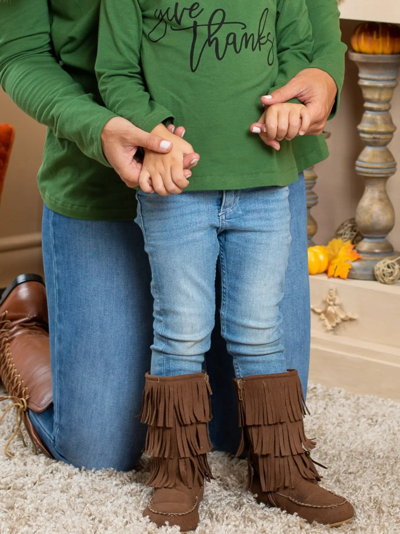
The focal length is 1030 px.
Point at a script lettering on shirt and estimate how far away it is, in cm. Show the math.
Position in the image: (213, 32)
Endpoints: (157, 23), (274, 43)
Size in the image = sqrt((274 - 157)^2 + (43 - 23)^2) = 119 px
True size: about 17.0 cm
Distance = focal length * true size / size in the image = 1030 * 17.0 / 119 = 147.1 cm
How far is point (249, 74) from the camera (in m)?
1.491
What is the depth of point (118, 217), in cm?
168.0
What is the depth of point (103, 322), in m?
1.713
